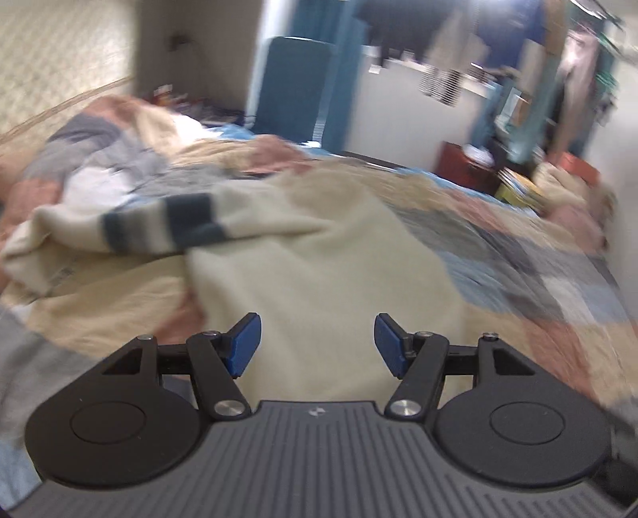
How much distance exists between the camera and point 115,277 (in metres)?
0.358

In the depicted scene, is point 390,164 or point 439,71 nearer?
point 439,71

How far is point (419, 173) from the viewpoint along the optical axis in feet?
2.901

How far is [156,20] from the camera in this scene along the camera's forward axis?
2.846 feet

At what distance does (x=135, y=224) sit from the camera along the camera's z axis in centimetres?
38.0

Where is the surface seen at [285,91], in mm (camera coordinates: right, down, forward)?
(-177, -806, 1357)

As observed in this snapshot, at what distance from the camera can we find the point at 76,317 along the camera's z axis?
28.9 cm

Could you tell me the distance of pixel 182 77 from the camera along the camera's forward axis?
125.2 centimetres

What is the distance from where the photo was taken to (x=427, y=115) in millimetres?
2145

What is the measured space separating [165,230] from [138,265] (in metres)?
0.071

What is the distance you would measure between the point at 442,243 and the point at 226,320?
0.514 metres

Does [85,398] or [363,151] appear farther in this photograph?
[363,151]

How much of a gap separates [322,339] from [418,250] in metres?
0.280

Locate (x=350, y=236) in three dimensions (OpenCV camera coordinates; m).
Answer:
(0.055, -0.025, 0.538)

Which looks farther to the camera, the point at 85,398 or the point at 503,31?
the point at 503,31

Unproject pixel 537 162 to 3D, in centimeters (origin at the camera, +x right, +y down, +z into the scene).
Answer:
(155.3, -63.3, 165.3)

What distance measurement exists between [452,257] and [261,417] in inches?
24.57

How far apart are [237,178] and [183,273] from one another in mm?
330

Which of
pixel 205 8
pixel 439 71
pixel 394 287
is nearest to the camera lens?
pixel 394 287

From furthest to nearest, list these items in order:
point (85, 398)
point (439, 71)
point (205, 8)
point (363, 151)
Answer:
point (363, 151)
point (439, 71)
point (205, 8)
point (85, 398)

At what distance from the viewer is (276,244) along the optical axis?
45.4 centimetres

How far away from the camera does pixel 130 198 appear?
538 millimetres

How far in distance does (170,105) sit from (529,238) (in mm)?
1579
